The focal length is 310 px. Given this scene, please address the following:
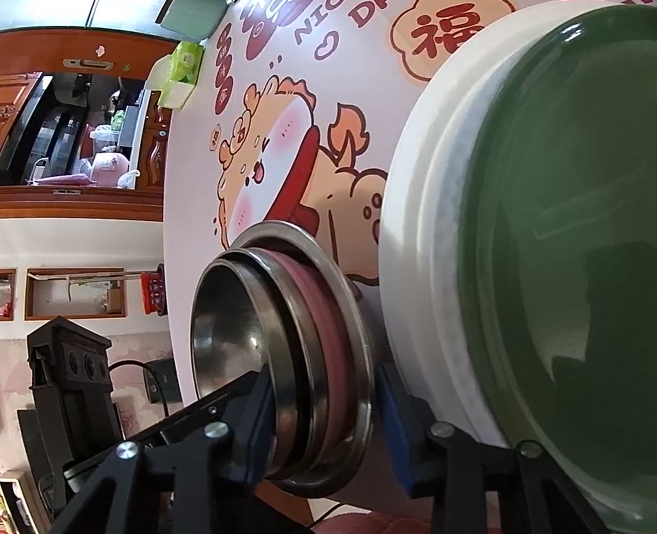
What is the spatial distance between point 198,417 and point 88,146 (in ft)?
6.203

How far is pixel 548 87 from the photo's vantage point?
0.251ft

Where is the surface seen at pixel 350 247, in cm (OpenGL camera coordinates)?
(1.3, 1.1, -18.0)

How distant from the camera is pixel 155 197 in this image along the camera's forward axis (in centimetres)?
122.7

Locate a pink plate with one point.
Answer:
(327,328)

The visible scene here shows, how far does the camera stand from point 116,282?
1.400 meters

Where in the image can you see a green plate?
(602, 297)

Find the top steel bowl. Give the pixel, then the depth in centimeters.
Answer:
(227, 328), 18.2 centimeters

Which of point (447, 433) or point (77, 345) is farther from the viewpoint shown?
point (77, 345)

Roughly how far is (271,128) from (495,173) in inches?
8.59

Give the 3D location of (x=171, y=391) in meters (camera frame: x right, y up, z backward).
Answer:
(-0.764, -0.586, -1.249)

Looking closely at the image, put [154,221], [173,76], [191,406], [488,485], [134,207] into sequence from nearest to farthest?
[488,485] → [191,406] → [173,76] → [134,207] → [154,221]

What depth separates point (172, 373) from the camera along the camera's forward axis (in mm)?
1278

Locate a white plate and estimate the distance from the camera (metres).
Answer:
(432, 226), 0.121 metres

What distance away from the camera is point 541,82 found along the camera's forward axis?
0.075m

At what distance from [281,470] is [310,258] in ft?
0.319

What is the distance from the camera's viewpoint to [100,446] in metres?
0.126

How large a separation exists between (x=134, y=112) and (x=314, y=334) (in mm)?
1945

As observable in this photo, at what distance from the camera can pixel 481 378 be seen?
0.095m

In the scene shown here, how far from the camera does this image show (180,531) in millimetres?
37

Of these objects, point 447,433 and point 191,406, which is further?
point 191,406
